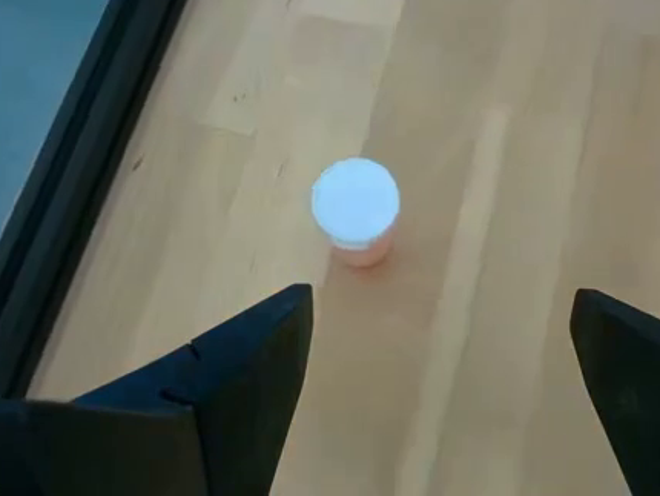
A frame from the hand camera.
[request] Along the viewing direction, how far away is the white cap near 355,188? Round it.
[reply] 15 cm
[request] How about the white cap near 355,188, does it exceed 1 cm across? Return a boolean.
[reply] True
